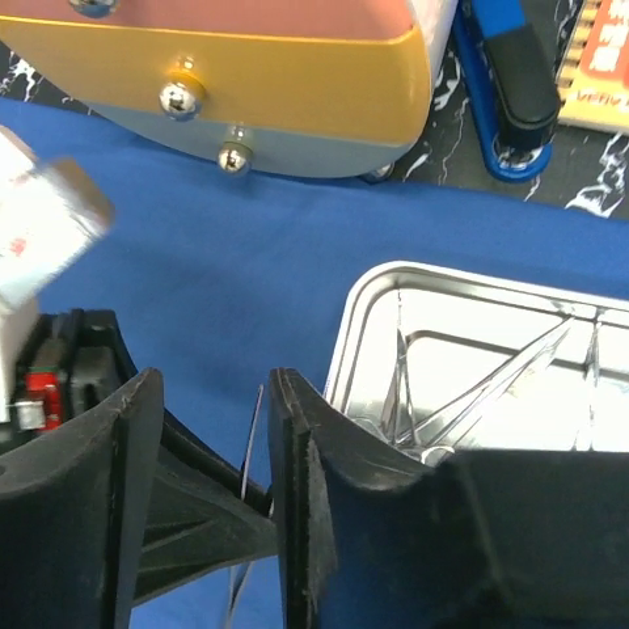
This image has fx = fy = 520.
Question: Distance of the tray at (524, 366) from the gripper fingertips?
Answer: 0.233 m

